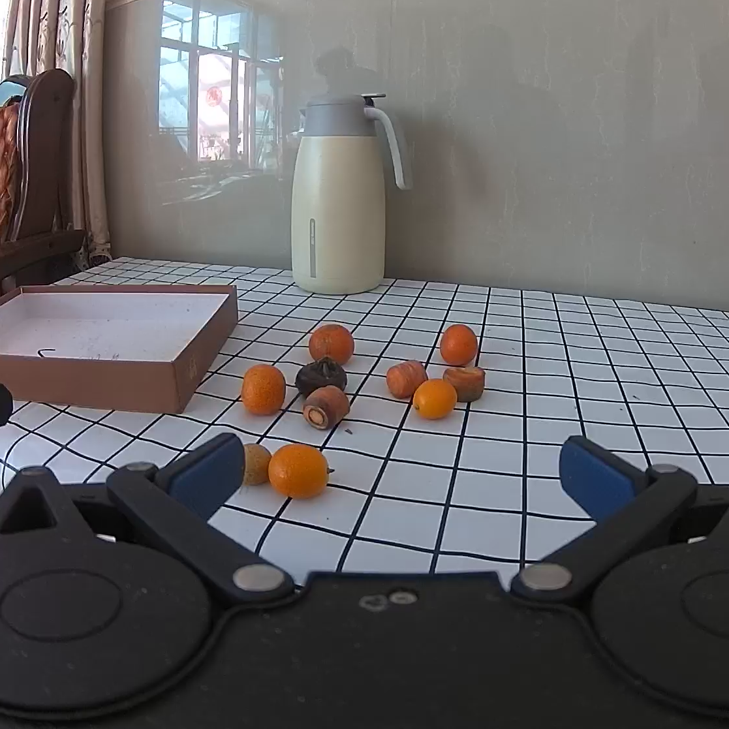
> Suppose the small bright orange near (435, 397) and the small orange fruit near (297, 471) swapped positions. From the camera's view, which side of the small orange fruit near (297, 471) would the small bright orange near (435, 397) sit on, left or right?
Left
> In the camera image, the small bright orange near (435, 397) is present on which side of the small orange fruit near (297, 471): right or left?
Right
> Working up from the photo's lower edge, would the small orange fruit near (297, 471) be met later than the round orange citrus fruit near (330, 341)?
No
